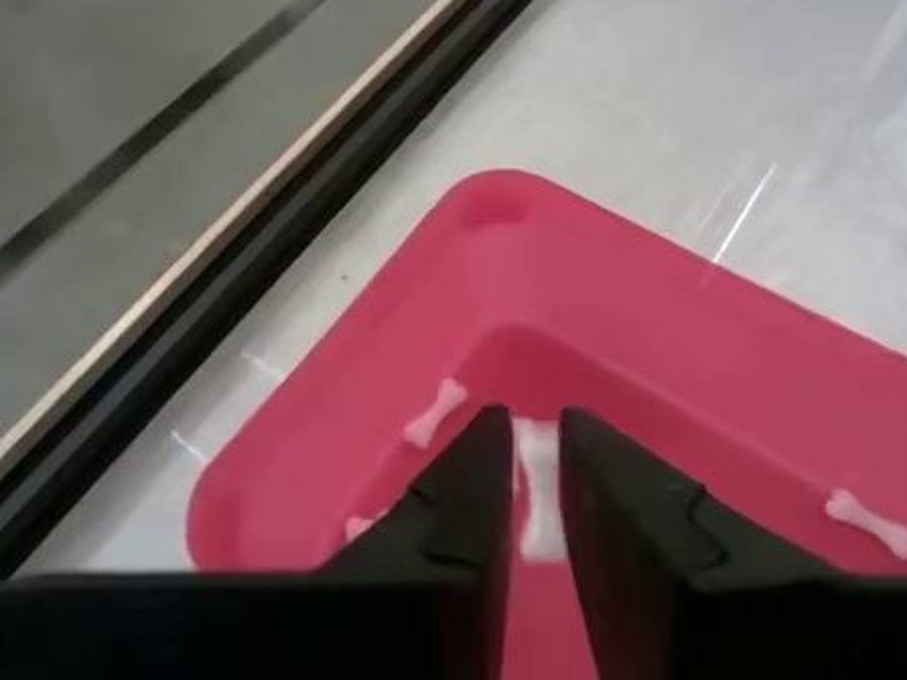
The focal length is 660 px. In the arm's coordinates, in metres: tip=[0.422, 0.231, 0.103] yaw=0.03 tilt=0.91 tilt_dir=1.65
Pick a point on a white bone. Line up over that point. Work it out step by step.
White bone: pixel (542, 492)
Where the gripper would land: (533, 563)
Offset right in the picture ≈ 0.004 m
Offset up in the picture ≈ 0.021 m
Picture right, in the arm's axes = (cos(yaw), sin(yaw)) = (cos(0.03), sin(0.03)) = (1.000, 0.030)
Picture up, in the arm's axes = (-sin(yaw), cos(yaw)) = (-0.030, 1.000)
Move = offset right × picture right + offset up × picture up = 0.004 × (1.000, 0.030) + 0.021 × (-0.030, 1.000) = (0.003, 0.021) m
New position = tip + move = (0.422, 0.231) + (0.003, 0.021) = (0.425, 0.252) m
Length of the move = √(0.003² + 0.021²) = 0.021 m
Already lined up (within 0.02 m)? 0.021 ≥ 0.02, so no
